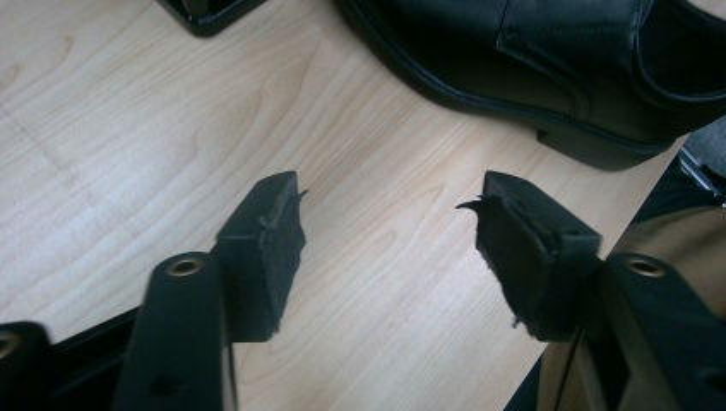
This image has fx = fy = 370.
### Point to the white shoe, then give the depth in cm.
This photo doesn't show any white shoe.

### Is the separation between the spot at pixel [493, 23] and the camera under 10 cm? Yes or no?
No

